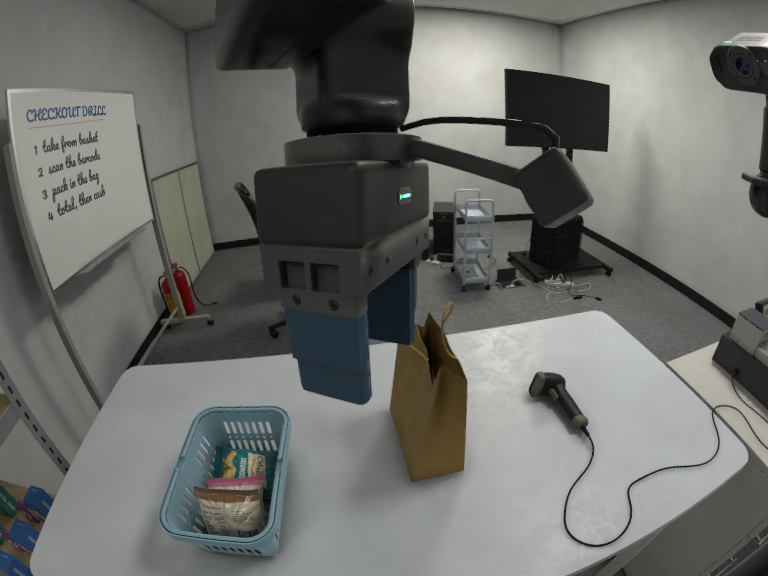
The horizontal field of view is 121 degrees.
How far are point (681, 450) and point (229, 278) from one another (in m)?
3.549

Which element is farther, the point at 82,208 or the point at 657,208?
the point at 657,208

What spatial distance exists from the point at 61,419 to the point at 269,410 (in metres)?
1.530

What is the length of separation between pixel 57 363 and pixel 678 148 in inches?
182.62

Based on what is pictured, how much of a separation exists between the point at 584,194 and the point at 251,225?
4348mm

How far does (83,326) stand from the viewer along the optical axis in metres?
1.513

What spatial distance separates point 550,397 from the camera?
738 millimetres

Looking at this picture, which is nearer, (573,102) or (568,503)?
(568,503)

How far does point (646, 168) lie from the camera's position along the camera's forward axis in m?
2.771

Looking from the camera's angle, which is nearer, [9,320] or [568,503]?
[568,503]

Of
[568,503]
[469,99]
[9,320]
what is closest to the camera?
[568,503]

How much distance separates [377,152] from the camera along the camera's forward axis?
0.145m

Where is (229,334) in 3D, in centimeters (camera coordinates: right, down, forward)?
(-110.8, 33.3, 242.5)

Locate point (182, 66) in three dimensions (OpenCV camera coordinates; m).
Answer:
(-2.193, -2.411, 3.005)

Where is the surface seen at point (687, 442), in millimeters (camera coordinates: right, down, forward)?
(654, 333, 537)

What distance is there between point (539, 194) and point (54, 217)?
1.816m

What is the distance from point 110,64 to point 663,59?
14.760ft

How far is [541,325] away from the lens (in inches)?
39.47

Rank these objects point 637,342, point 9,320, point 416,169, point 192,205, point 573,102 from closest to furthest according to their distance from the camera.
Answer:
1. point 416,169
2. point 637,342
3. point 9,320
4. point 573,102
5. point 192,205

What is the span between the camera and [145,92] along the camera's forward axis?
2.263 metres

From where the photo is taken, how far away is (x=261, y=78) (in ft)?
11.001

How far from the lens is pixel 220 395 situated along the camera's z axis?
80.1cm

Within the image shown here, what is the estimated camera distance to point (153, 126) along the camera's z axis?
2.479 metres
